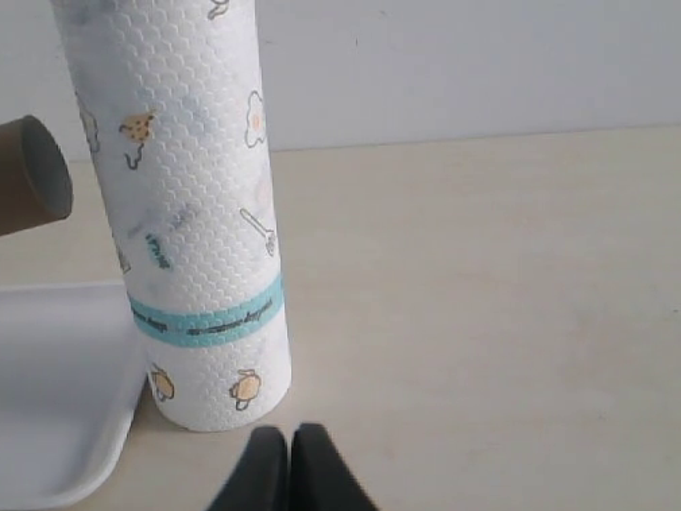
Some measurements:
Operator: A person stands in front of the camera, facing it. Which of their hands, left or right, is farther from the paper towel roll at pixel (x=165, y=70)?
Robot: Left.
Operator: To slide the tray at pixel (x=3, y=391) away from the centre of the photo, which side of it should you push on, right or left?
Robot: Right.
